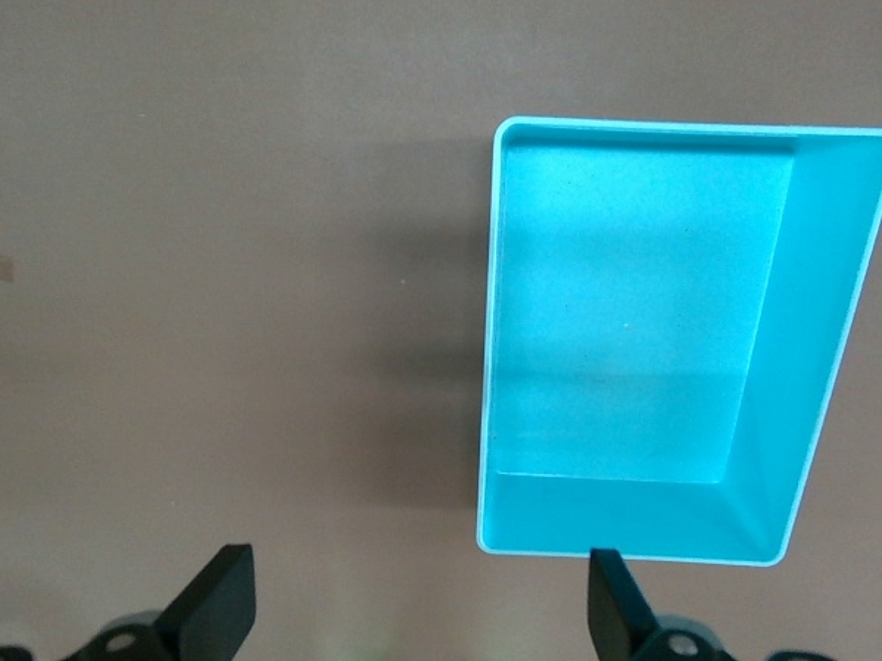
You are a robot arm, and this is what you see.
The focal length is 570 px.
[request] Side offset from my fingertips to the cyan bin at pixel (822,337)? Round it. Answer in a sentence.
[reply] Seen from the wrist camera, the cyan bin at pixel (822,337) is offset from the fingertips by 26 centimetres to the right.
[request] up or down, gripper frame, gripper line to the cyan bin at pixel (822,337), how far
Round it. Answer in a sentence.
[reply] In the end effector frame, the vertical misalignment between the approach axis and the cyan bin at pixel (822,337) is 5 centimetres up.
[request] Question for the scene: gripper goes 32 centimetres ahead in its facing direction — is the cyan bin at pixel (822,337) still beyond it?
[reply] no
